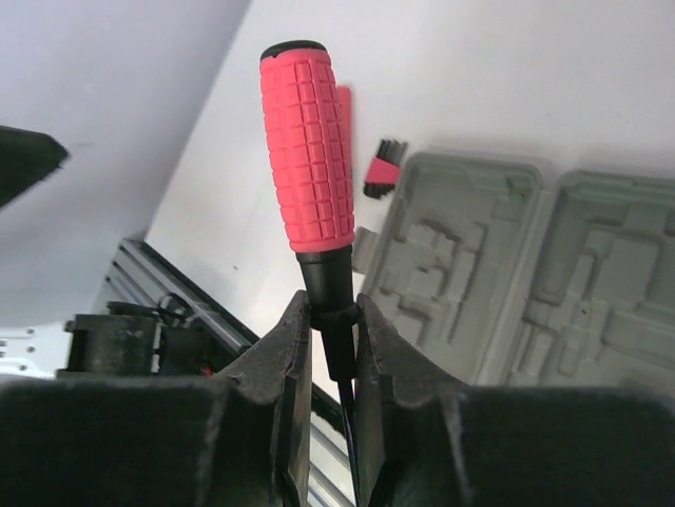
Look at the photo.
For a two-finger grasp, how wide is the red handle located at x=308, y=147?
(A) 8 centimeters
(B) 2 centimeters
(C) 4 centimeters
B
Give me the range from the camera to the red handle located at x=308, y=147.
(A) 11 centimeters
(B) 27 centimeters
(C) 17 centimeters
A
